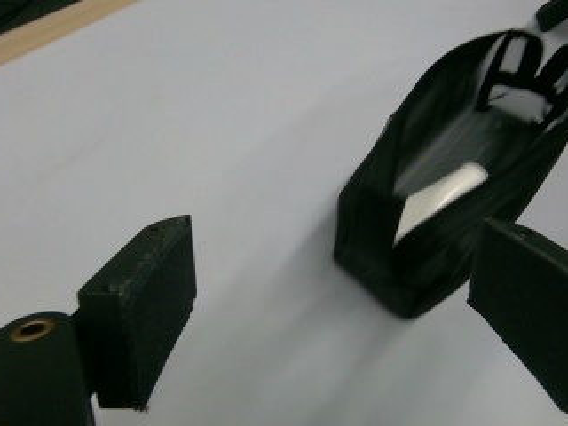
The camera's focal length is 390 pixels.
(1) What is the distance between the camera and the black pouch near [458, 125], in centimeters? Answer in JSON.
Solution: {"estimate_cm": 29.7}
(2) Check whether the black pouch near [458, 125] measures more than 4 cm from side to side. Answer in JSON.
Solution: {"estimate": true}
